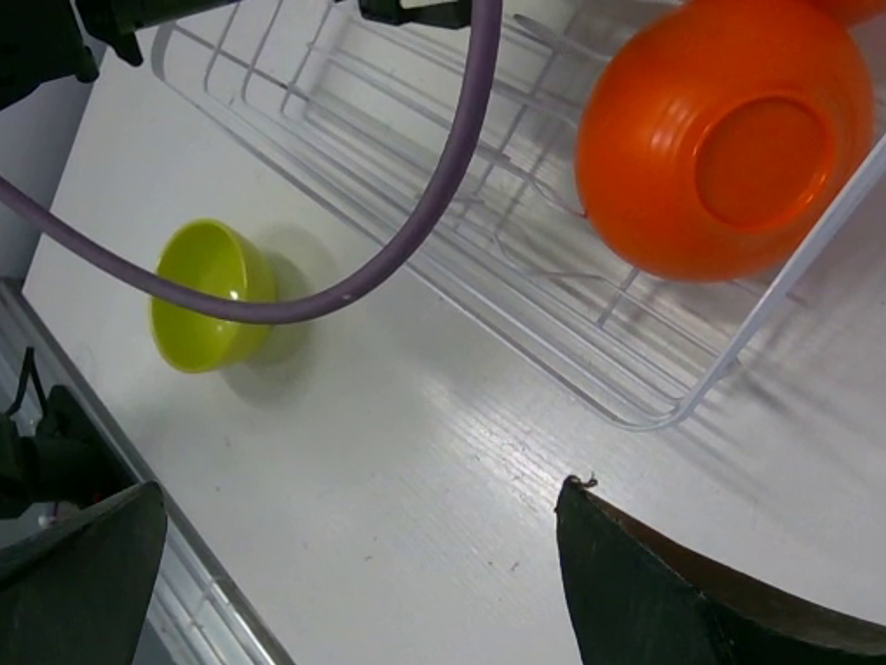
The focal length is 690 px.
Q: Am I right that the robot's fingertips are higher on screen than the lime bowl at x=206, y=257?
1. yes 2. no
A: 2.
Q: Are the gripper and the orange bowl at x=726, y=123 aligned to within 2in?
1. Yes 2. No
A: 2.
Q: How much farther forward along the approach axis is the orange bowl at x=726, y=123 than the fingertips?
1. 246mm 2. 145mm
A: 2.
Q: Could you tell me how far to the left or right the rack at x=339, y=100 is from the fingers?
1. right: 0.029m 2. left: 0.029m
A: 2.
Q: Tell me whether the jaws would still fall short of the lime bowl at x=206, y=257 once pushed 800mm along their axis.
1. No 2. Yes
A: 1.
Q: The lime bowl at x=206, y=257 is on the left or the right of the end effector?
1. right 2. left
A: 2.
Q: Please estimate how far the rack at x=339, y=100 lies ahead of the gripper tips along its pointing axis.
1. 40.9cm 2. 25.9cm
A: 1.
